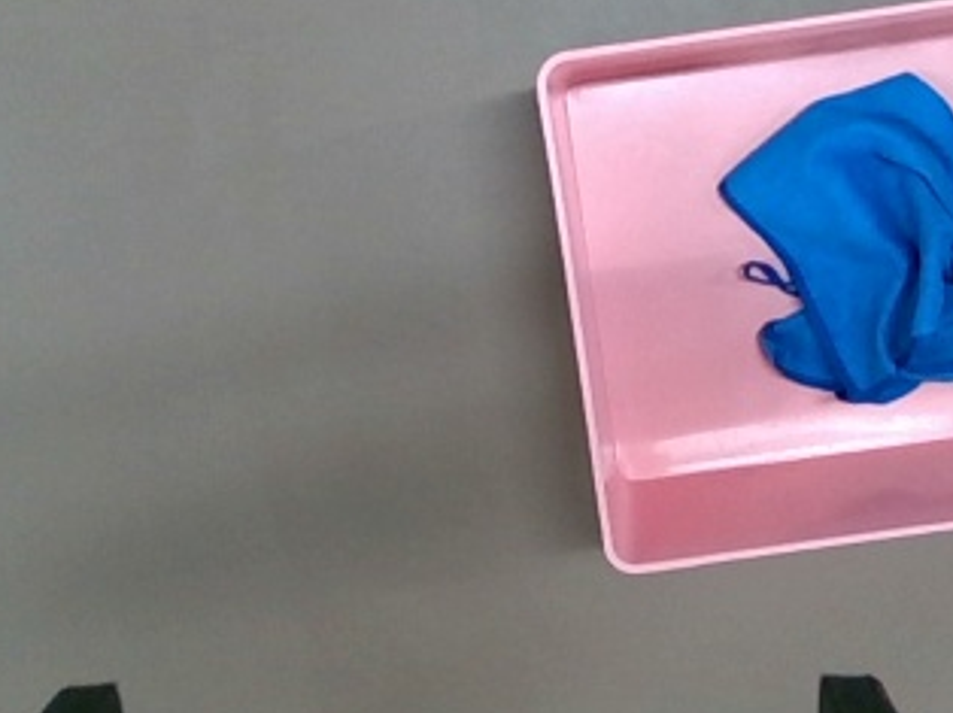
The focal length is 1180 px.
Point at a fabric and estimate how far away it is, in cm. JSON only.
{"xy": [863, 195], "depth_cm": 59.3}
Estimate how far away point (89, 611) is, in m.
0.662
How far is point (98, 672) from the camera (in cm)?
66.7
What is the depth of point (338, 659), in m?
0.662
